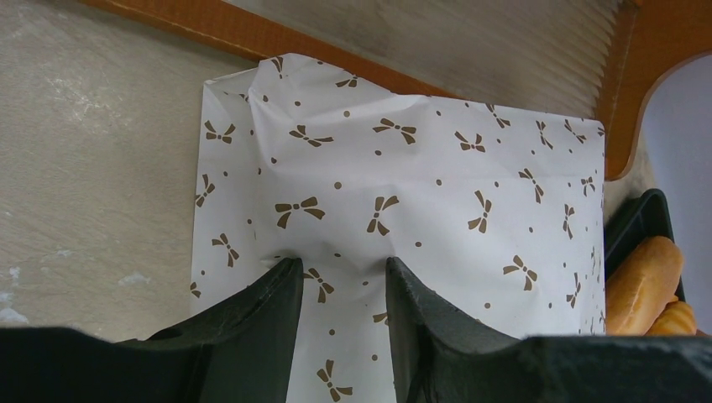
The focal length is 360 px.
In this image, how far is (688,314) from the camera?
1.422 ft

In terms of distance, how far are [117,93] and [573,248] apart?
0.241m

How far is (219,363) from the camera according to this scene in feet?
0.198

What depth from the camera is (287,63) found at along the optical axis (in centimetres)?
16.8

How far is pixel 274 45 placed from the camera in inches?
6.92

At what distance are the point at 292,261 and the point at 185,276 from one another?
0.300 ft

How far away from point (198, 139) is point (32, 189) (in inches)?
2.82

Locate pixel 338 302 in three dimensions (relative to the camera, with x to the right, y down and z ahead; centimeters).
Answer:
(-1.0, 4.3, 15.8)

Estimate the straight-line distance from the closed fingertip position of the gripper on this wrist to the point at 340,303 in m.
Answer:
0.022

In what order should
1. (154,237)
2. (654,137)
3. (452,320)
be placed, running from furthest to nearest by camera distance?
(654,137) → (154,237) → (452,320)

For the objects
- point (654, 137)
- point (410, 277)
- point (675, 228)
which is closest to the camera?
point (410, 277)

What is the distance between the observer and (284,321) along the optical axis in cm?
10.9

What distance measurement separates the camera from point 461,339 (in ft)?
0.230

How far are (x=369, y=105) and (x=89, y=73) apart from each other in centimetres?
12.6

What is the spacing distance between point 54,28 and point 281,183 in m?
0.118

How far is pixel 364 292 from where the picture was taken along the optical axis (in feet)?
0.519

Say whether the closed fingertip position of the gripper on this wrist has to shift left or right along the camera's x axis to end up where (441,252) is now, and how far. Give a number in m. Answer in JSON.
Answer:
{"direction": "right", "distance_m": 0.042}

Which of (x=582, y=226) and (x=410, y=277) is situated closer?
(x=410, y=277)

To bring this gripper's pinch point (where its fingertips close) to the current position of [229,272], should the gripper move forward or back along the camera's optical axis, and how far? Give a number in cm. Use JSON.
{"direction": "forward", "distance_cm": 4.0}

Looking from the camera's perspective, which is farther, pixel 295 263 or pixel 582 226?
pixel 582 226

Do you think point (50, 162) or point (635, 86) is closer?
point (50, 162)

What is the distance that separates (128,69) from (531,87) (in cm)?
29.8

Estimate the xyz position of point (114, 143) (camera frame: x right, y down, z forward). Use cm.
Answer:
(-11.6, -2.9, 16.8)

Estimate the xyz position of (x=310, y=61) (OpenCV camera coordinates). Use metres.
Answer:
(-0.024, -0.068, 0.171)

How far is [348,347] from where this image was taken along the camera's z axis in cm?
16.0

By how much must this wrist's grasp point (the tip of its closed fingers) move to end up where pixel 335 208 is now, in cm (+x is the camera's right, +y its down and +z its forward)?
(-0.3, -2.3, 0.0)

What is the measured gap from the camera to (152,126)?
175mm
